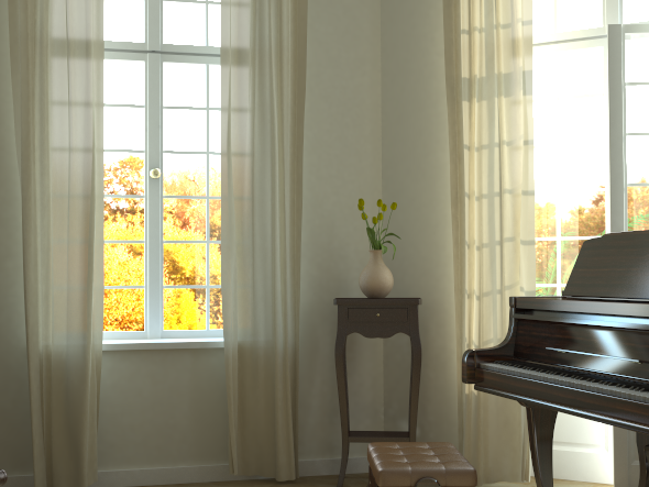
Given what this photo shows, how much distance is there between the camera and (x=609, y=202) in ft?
18.5

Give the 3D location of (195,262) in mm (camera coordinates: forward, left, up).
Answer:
(6291, 838, -121)

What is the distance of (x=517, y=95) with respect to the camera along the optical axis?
19.0ft

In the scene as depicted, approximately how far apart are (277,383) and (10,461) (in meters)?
1.63

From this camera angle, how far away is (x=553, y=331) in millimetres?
4317

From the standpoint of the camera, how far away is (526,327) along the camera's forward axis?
15.0 ft

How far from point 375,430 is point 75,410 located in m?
1.93

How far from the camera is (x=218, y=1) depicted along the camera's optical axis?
6.38m

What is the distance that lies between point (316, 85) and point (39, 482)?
2.93 m

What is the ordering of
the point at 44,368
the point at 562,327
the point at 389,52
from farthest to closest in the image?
the point at 389,52
the point at 44,368
the point at 562,327

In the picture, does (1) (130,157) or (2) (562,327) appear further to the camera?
(1) (130,157)

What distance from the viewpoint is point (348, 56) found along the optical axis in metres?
6.30

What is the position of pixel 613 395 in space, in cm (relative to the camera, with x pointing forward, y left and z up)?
(353, -103, -54)

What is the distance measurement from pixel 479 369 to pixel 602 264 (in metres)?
0.77

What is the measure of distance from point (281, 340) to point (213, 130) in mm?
1474

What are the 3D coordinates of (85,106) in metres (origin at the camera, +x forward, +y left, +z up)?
(5.59, 1.38, 0.79)

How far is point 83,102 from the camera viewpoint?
5611mm

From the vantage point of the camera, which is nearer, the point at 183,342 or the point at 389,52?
the point at 183,342

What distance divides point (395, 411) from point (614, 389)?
283 cm

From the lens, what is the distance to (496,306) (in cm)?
578

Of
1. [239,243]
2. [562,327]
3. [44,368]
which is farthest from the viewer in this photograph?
[239,243]

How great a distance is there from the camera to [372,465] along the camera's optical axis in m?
3.79

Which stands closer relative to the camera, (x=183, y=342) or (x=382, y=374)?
(x=183, y=342)
